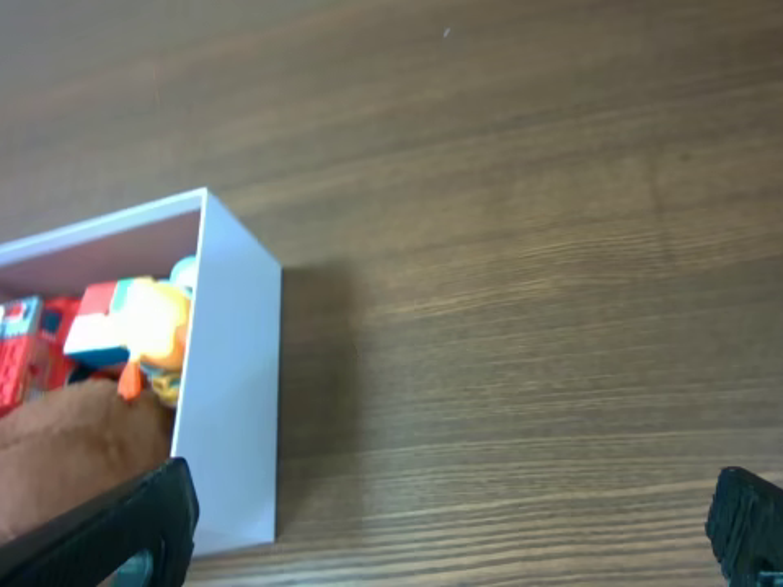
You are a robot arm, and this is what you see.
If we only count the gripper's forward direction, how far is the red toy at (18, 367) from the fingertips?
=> Something like 18.9 centimeters.
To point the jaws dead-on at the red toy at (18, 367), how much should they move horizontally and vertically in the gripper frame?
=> Shift 26.3 centimeters left and 9.8 centimeters down.
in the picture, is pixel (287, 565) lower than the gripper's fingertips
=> Yes.
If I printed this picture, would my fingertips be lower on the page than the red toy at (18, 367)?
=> Yes.
